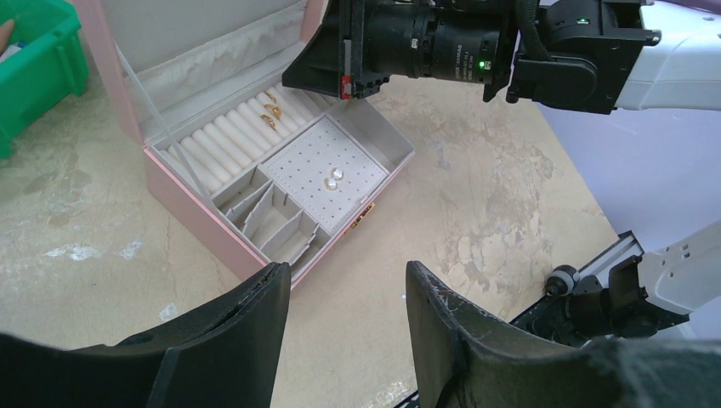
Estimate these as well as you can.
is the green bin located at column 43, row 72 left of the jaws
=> yes
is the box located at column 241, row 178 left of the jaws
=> yes
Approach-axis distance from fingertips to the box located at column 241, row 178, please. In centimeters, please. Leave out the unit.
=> 16.0
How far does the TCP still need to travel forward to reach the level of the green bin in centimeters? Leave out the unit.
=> 21.4
